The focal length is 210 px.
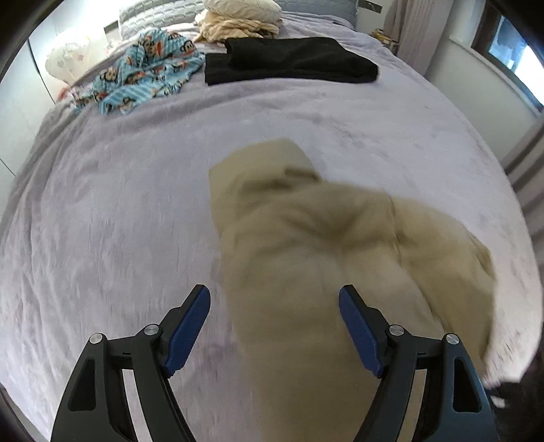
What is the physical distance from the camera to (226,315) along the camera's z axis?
8.26 inches

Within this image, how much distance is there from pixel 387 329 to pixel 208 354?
187 mm

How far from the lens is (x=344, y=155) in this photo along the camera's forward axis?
0.311 meters

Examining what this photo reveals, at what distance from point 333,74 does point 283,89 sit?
0.599 ft

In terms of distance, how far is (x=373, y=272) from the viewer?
0.199m

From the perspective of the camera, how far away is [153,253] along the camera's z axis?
23.6cm

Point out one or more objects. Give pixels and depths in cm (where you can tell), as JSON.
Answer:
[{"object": "folded black garment", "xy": [292, 62], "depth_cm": 42.5}, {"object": "blue monkey-print cloth", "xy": [146, 68]}, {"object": "lilac bedspread", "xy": [102, 211], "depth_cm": 25.9}, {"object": "khaki padded jacket", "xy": [306, 245]}]

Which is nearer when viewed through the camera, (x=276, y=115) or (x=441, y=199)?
(x=441, y=199)

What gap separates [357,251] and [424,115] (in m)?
0.522

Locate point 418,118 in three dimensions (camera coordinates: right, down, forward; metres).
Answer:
(0.385, -0.299, 0.401)

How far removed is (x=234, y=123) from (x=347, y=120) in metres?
0.218

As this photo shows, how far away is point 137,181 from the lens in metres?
0.285

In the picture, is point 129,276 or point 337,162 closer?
point 129,276

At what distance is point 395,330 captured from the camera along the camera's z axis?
0.236 feet

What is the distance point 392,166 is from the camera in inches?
12.03

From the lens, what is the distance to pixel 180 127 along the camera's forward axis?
0.341 meters

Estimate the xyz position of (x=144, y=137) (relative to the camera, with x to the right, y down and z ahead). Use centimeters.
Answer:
(-25.1, -18.3, 32.8)

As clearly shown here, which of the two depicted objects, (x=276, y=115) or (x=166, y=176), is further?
(x=276, y=115)
